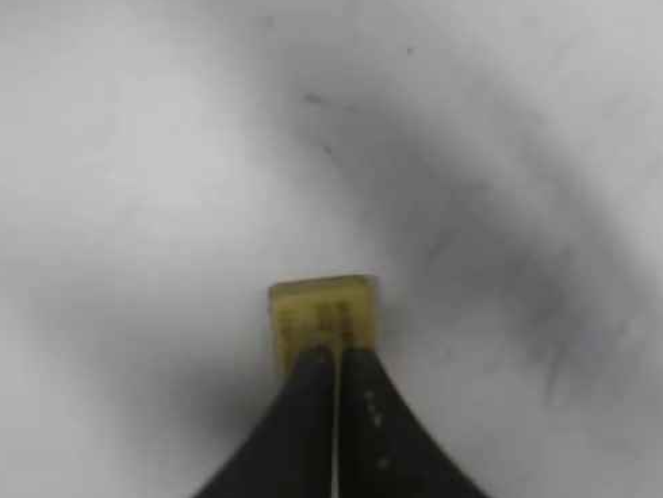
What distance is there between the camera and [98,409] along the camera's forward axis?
0.490ft

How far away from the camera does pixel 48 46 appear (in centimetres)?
13.3

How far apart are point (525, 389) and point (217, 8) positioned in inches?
4.19

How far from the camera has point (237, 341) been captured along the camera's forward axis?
14.8 cm

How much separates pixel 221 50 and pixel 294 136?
0.023 meters

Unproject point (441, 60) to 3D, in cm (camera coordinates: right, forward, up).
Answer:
(2.3, 13.7, 3.9)

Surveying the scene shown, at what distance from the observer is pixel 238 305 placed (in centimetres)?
14.6

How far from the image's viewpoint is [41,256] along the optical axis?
14.2 centimetres

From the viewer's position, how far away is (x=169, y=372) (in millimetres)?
148

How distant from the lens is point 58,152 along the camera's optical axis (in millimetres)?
138

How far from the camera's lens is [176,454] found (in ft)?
0.500

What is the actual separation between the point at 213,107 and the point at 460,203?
0.186ft

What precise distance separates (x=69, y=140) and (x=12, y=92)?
14 millimetres

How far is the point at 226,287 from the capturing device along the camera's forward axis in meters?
0.145

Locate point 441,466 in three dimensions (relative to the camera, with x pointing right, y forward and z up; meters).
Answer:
(0.013, 0.082, -0.026)

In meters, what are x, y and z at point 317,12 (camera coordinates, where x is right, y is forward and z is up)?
(-0.003, 0.134, 0.048)

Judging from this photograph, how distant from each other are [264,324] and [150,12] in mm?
69
